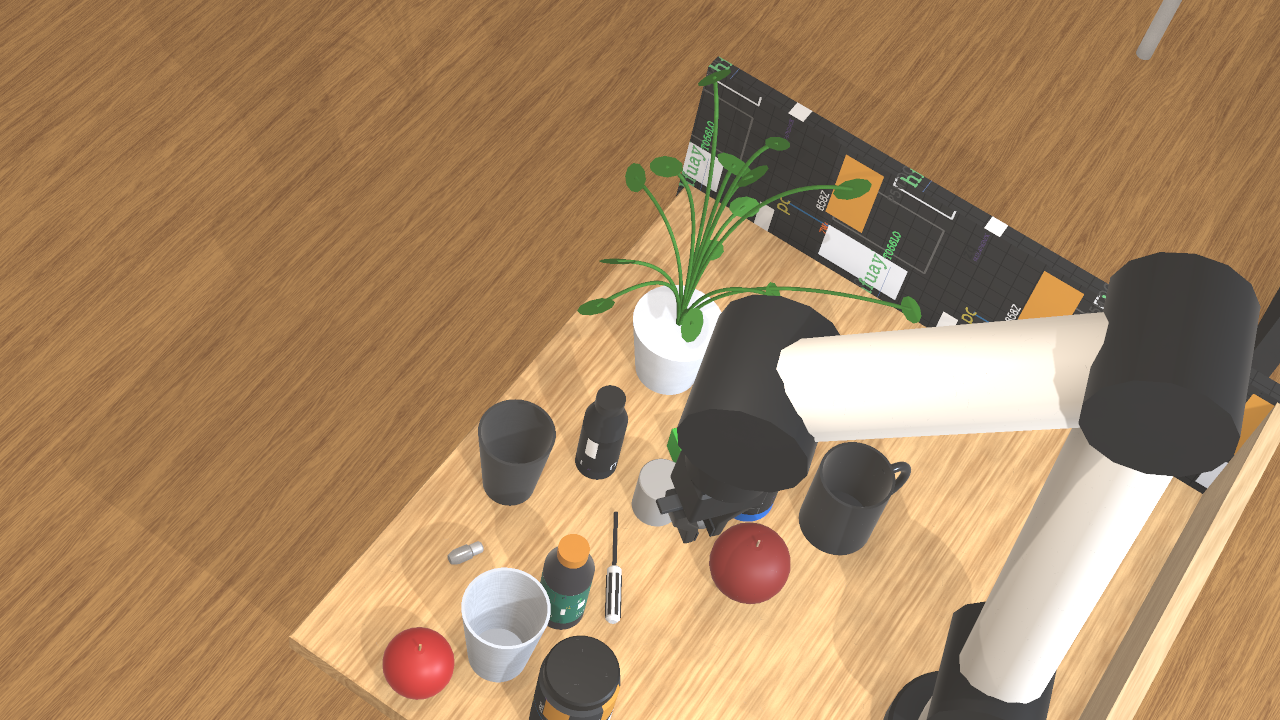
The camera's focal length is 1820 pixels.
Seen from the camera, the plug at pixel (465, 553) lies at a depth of 181cm.
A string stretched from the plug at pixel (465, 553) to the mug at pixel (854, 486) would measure 42cm.
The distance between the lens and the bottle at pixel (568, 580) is 172cm.
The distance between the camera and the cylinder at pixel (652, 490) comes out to 184cm.
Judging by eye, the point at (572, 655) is 164cm from the camera.
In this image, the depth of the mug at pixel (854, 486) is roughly 191cm.
